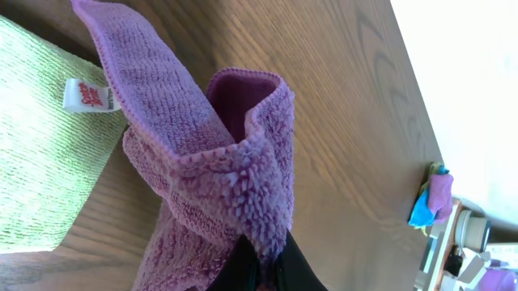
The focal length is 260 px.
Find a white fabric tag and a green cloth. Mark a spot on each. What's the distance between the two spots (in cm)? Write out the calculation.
White fabric tag: at (83, 96), depth ≈ 14.9 cm
Green cloth: at (36, 153), depth ≈ 14.4 cm
Difference in the image plane ≈ 4.0 cm
Depth difference = 14.9 - 14.4 = 0.5 cm
Straight-line distance = √(difference in the image plane² + depth difference²) = √(4.0² + 0.5²) = 4.0 cm
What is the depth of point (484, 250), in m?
1.191
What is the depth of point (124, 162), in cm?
21.3
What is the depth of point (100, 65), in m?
0.188
